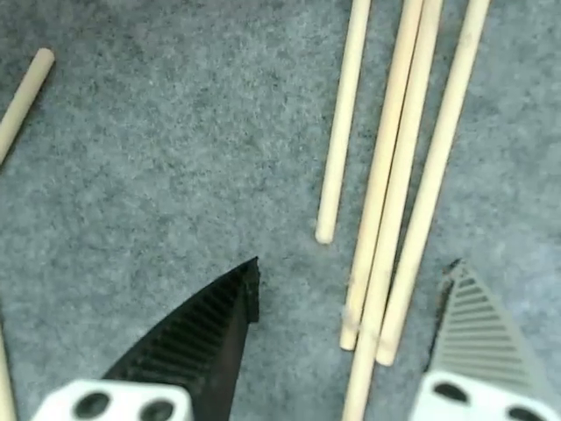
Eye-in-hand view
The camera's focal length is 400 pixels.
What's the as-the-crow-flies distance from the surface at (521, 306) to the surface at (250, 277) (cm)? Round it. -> 9
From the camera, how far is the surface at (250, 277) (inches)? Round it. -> 5
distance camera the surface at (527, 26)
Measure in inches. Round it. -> 5
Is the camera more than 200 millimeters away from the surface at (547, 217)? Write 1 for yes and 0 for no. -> 0
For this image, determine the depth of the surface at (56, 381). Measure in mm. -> 161
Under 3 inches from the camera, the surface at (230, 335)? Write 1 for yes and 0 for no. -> 0
